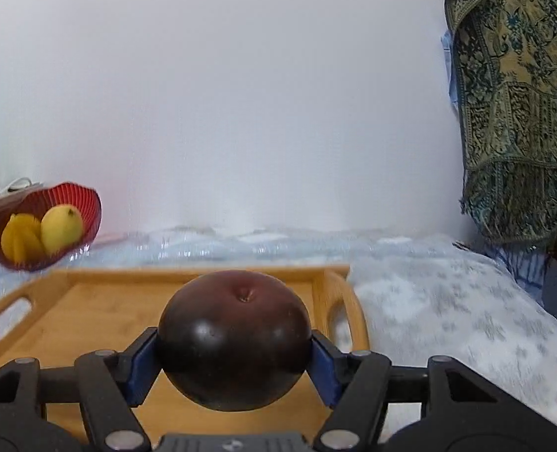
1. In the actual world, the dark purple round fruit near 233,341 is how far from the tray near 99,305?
About 32.1 cm.
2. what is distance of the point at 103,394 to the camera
Looks like 6.7 cm.
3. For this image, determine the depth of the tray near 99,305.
Somewhere near 36.9 cm.
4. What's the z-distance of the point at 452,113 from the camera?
Roughly 66.5 cm.
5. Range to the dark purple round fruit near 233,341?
The camera is 11.1 cm from the dark purple round fruit near 233,341.
